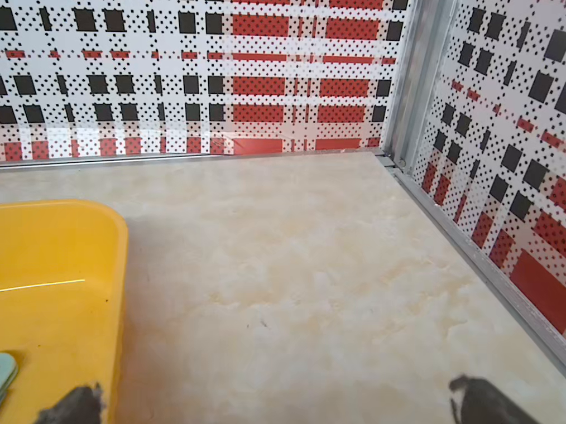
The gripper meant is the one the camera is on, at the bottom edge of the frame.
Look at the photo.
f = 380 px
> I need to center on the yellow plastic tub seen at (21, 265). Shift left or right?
left
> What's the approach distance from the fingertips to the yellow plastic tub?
16.1 cm
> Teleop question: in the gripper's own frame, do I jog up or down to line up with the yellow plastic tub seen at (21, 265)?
down
